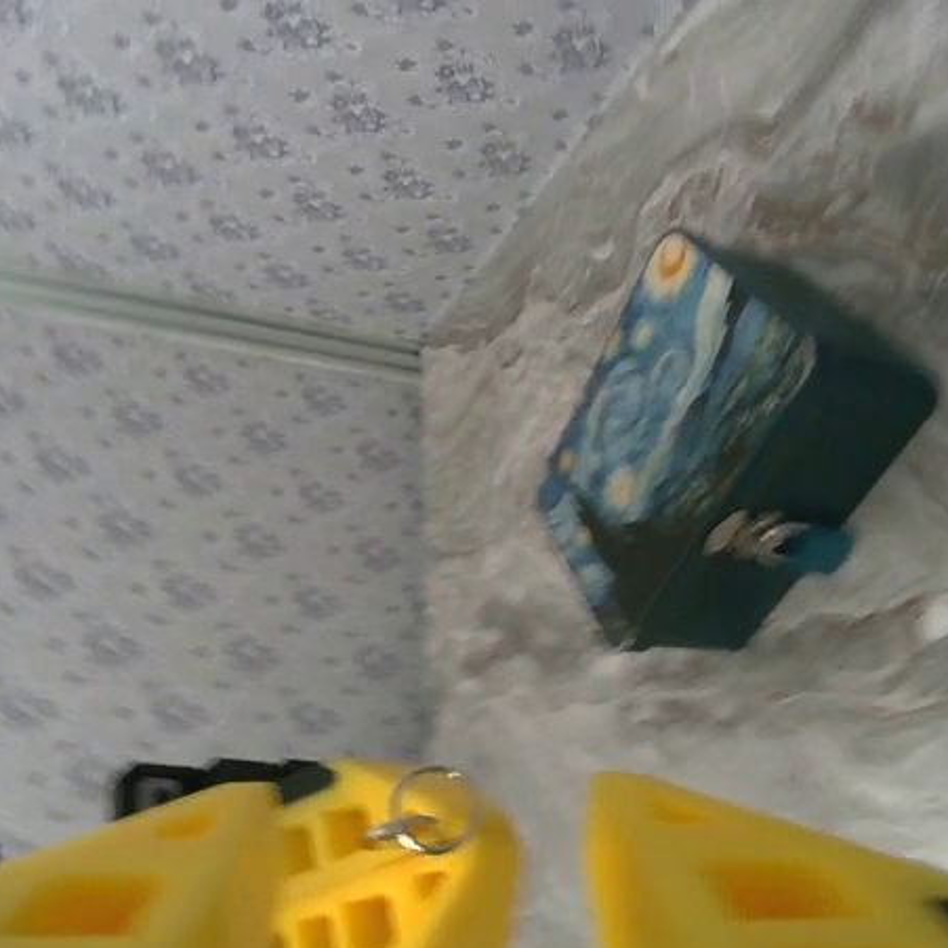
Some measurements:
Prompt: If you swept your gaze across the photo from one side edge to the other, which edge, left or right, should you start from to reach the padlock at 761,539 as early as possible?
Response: right

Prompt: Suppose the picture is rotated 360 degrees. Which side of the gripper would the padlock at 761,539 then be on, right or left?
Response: right

